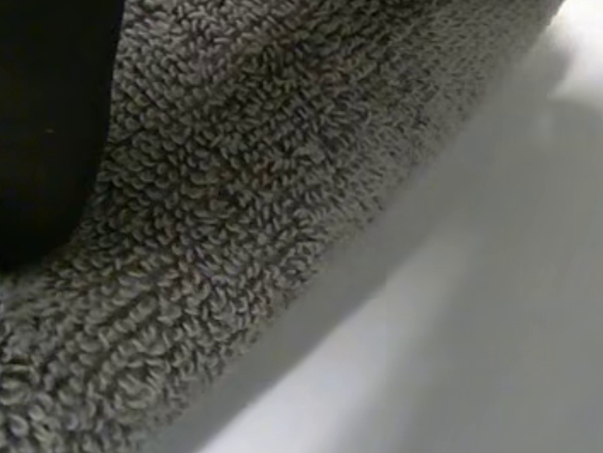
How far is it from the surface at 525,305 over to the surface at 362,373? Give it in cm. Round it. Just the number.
5
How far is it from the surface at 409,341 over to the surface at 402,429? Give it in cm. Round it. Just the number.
3
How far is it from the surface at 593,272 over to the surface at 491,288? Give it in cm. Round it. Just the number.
3
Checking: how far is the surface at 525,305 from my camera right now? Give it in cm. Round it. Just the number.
20
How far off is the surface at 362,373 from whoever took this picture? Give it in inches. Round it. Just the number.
8
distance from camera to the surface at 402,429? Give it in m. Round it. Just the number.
0.18
